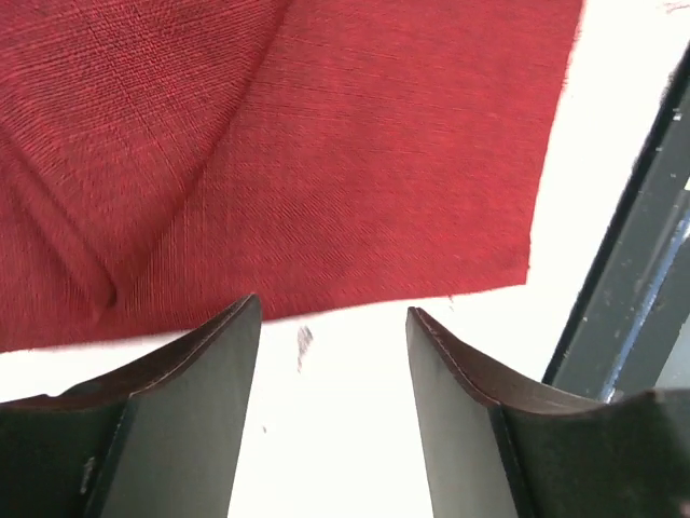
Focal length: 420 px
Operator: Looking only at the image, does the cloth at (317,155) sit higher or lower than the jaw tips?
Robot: higher
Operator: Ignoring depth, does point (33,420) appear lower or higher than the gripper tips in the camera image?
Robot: lower
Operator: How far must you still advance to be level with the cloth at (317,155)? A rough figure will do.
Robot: around 2 in
